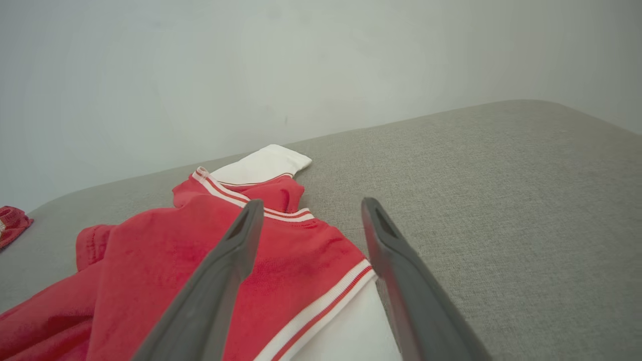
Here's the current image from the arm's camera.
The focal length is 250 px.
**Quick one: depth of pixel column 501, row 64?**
492mm

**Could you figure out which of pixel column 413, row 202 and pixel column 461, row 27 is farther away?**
pixel column 461, row 27

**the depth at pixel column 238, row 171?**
329mm

